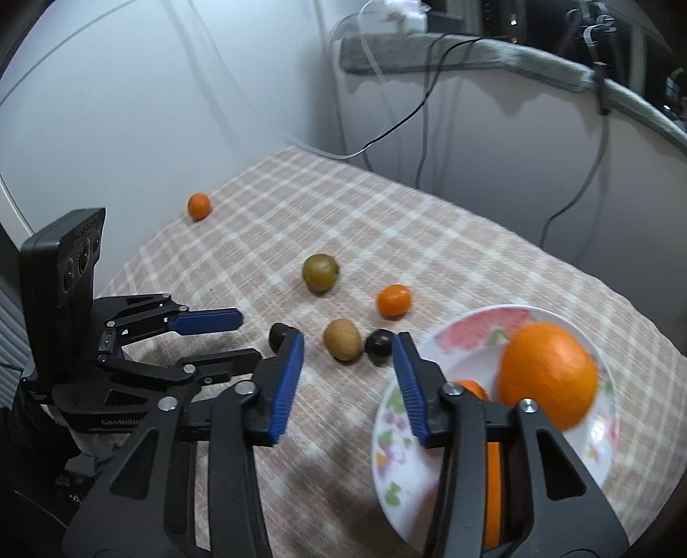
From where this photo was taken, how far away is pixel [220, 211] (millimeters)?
352 millimeters

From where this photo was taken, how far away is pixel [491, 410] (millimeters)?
67 millimeters

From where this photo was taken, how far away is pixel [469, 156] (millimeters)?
373 millimeters

